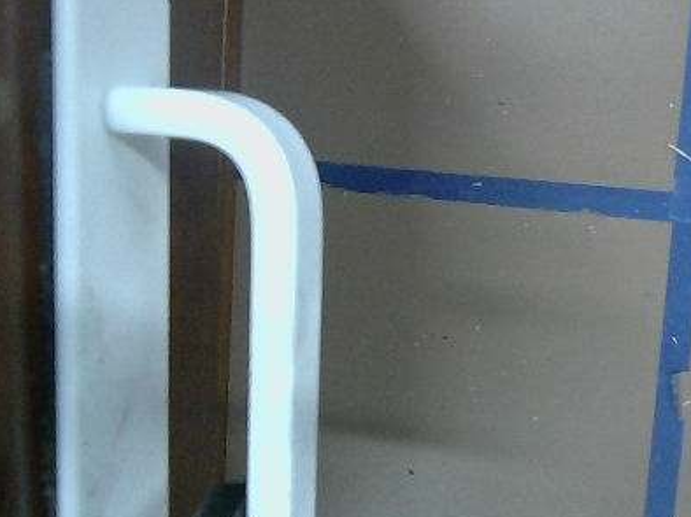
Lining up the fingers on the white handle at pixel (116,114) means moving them 66 mm left and 74 mm up.
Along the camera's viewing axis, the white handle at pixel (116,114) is 133 mm out.
